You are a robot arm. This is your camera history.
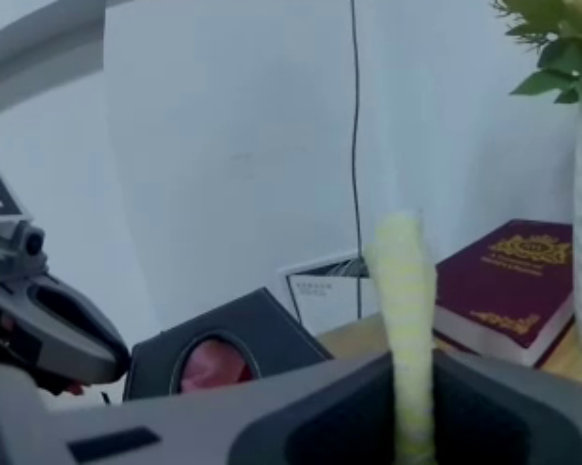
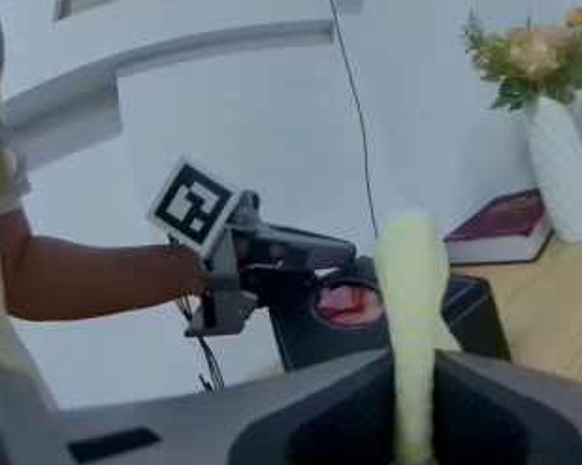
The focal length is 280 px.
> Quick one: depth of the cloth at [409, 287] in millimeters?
~96mm
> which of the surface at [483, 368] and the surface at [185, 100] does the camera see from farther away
the surface at [185, 100]
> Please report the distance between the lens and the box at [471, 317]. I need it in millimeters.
~147mm
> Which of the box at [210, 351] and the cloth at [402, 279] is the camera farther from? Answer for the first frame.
the box
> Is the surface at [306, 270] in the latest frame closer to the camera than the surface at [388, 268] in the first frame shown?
no
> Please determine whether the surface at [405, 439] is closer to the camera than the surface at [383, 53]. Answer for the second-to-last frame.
yes
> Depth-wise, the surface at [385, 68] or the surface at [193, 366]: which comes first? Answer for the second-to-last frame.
the surface at [193, 366]
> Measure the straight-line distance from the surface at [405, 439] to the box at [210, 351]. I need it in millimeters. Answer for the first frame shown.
~148mm
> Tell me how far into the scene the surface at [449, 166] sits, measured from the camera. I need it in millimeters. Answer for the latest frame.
~629mm
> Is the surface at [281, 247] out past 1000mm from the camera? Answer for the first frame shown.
no
